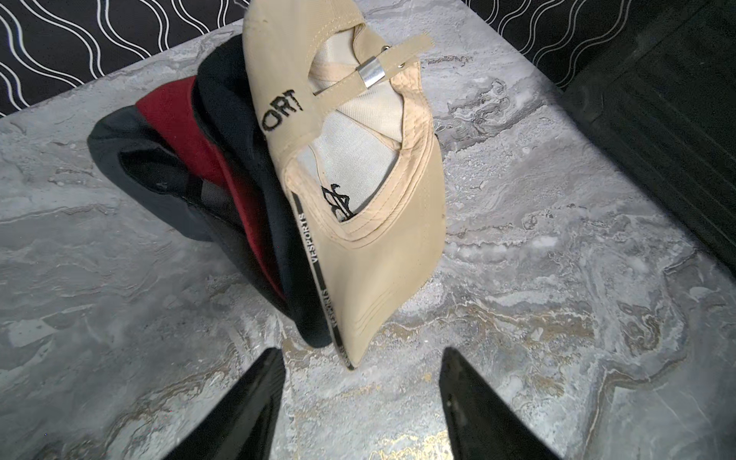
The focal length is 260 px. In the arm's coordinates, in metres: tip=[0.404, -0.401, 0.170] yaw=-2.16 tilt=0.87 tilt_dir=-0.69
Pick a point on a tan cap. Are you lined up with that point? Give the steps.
Tan cap: at (382, 247)
Going straight down, the gripper lands at: (343, 344)
Offset right in the picture ≈ 0.028 m
Offset up in the picture ≈ 0.070 m
Picture right, in the arm's axes = (cos(yaw), sin(yaw)) = (cos(-2.16), sin(-2.16)) = (-0.556, -0.831)
Picture up, in the arm's axes = (-sin(yaw), cos(yaw)) = (0.831, -0.556)
Move = offset right × picture right + offset up × picture up = 0.028 × (-0.556, -0.831) + 0.070 × (0.831, -0.556) = (0.043, -0.062) m
Goal = tip + move = (0.404, -0.401) + (0.043, -0.062) = (0.447, -0.463) m
Distance to move = √(0.043² + (-0.062)²) = 0.075 m
Lined up (within 0.02 m)? 0.075 ≥ 0.02, so no
